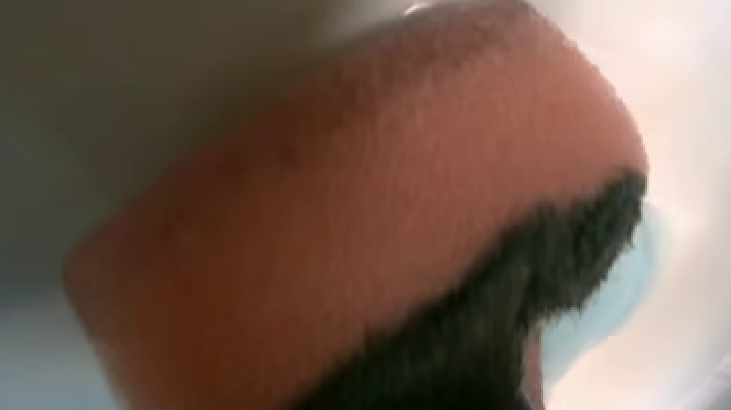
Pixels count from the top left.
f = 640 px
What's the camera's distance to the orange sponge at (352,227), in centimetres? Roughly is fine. That's 7 cm.
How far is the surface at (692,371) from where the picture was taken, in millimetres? Close to 128 mm.
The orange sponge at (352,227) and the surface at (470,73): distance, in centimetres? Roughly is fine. Estimated: 2 cm.
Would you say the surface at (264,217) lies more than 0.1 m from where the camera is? No
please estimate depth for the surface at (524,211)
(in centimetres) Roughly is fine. 7 cm or so.
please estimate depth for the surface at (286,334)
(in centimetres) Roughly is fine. Estimated at 7 cm.
